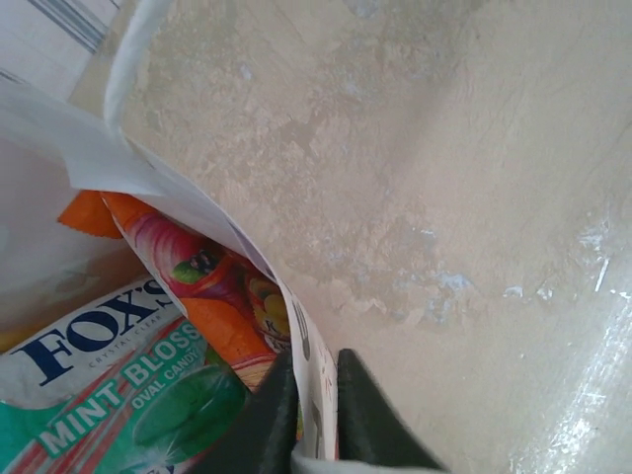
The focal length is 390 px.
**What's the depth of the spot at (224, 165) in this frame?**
Around 0.343 meters.

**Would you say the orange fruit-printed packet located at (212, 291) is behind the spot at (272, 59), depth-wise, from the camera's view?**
No.

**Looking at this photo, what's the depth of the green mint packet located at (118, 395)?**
Somewhere near 0.160 meters.

